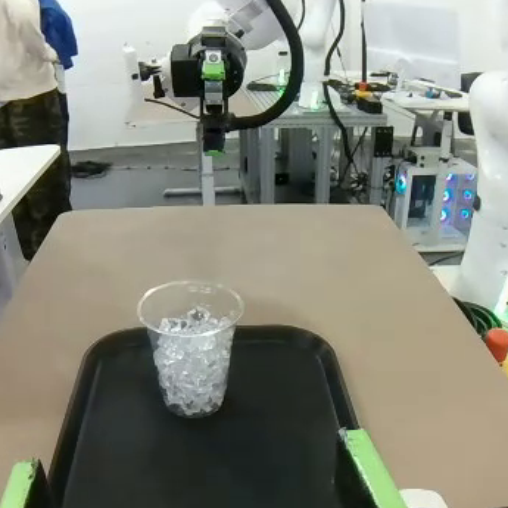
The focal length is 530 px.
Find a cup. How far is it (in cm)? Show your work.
Pixel: (203, 314)
Edge pixels: (168, 409), (196, 282)
Span in the image = √((196 - 168)² + (409 - 282)²) = 130 px
Physical span ≈ 12.0 cm
Depth = focal length · physical span / span in the image = 530 · 12.0 / 130 = 48.9 cm
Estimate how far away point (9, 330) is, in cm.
61.9
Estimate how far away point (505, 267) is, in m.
0.763
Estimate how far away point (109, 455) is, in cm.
45.0
